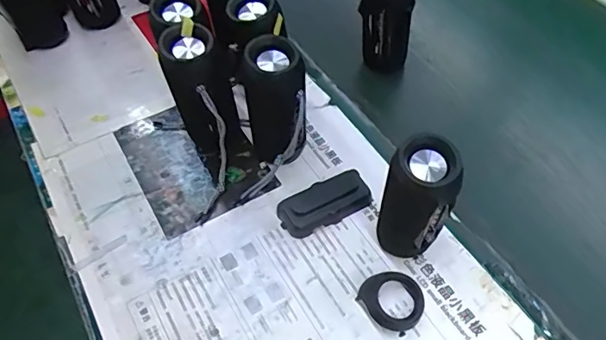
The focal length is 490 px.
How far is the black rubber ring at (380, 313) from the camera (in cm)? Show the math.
Endpoints: (369, 276), (413, 328)
Actual span ≈ 6.8 cm
Span in the image = √((413 - 369)² + (328 - 276)²) = 68 px
Distance from the camera = focal length × actual span / span in the image = 490 × 6.8 / 68 = 49.0 cm
